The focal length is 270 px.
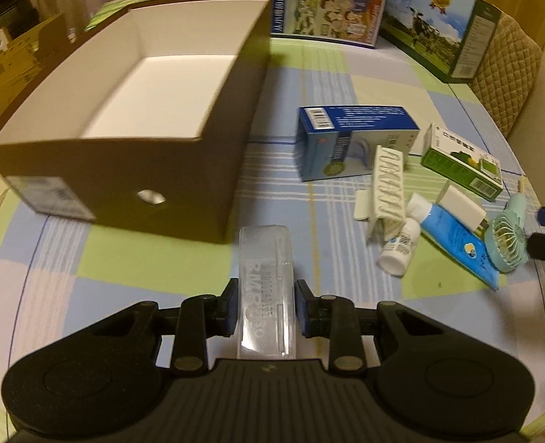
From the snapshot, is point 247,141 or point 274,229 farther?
point 247,141

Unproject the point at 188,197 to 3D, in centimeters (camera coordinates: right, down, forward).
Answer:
(-5.5, -1.6, 17.3)

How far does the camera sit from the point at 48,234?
8.80 inches

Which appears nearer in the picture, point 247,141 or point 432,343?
point 432,343

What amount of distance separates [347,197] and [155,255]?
18.9cm

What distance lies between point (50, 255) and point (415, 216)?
1.196ft

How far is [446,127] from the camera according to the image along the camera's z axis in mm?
339

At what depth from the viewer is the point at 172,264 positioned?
0.721ft

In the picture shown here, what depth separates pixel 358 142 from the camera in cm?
23.6

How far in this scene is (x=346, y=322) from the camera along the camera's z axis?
0.083 metres

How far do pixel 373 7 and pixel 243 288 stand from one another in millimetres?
535

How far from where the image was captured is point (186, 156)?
0.138m

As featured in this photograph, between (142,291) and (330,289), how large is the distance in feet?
0.514

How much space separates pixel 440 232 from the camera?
0.743 ft

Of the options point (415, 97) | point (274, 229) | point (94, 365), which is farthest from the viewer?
point (415, 97)

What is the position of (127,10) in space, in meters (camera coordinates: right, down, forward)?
(-0.241, -0.353, 0.305)

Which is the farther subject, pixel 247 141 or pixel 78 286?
pixel 247 141

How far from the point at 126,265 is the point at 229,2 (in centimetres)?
38.9

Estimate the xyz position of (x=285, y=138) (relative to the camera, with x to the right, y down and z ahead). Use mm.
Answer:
(15, -94, 301)

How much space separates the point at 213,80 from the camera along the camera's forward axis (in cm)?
35.9

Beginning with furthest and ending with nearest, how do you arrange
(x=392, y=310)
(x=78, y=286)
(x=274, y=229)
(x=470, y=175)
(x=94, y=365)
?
(x=470, y=175), (x=78, y=286), (x=274, y=229), (x=392, y=310), (x=94, y=365)

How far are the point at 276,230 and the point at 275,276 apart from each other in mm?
27

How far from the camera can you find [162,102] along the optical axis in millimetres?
331
